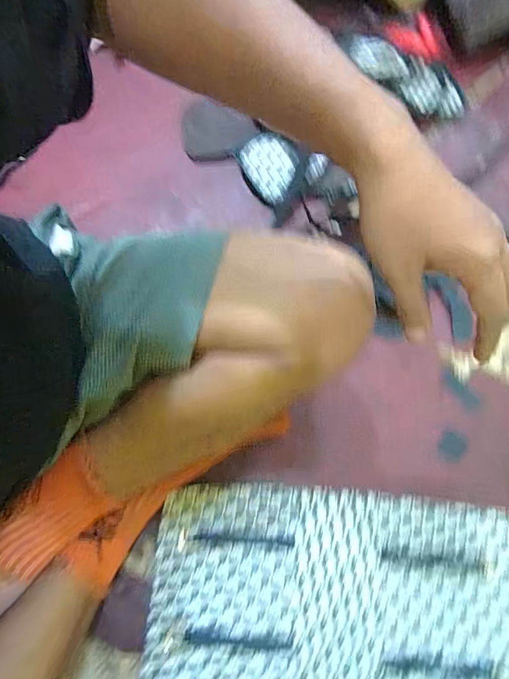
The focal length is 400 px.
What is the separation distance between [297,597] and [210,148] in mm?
668

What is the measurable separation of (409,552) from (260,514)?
0.603 ft

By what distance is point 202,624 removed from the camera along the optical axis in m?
0.46

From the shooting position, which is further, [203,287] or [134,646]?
[134,646]

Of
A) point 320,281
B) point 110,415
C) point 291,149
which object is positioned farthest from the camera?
point 291,149

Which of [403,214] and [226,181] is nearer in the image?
[403,214]

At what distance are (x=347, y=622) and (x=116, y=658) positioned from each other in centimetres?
26.8

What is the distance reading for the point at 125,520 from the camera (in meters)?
0.44

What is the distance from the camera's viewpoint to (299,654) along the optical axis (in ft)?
1.47

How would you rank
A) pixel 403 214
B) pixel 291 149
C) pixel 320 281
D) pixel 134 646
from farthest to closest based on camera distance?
1. pixel 291 149
2. pixel 134 646
3. pixel 320 281
4. pixel 403 214

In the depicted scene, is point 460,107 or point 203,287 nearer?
point 203,287

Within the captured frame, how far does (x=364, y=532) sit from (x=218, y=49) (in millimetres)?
500

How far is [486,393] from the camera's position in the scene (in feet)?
2.84

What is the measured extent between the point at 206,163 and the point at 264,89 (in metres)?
0.45

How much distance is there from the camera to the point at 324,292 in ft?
1.13

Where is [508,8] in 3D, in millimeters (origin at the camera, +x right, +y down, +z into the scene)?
(469, -610, 735)

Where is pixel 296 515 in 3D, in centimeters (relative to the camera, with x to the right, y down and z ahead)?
(5.1, 21.6, 48.8)

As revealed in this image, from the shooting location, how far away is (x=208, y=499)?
19.36 inches

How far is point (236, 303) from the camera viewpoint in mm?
348

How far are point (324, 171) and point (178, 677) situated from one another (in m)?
0.69

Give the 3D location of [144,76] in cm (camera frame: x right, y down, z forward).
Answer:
(-17.8, -42.5, 64.3)

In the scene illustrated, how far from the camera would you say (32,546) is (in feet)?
1.30

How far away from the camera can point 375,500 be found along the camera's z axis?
49.6cm
